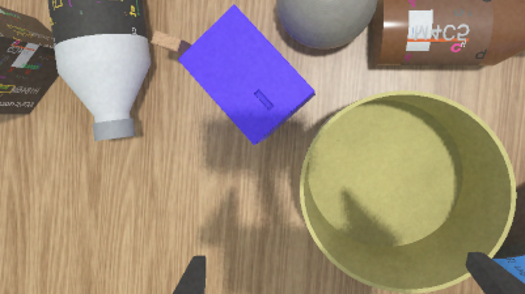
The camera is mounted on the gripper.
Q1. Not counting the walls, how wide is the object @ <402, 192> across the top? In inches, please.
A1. 4.3

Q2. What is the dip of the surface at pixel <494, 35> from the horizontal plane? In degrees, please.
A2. 22

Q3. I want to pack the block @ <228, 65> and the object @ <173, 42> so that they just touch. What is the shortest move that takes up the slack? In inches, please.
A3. 0.2

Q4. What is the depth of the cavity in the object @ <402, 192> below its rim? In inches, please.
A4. 3.0

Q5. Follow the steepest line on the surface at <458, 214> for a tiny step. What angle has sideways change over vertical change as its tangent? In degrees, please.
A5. 2

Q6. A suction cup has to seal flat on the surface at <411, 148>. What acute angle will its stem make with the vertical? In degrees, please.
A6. 0

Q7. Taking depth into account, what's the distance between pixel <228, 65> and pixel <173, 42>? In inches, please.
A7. 1.6

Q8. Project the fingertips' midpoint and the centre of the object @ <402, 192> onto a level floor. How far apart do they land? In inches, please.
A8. 1.6

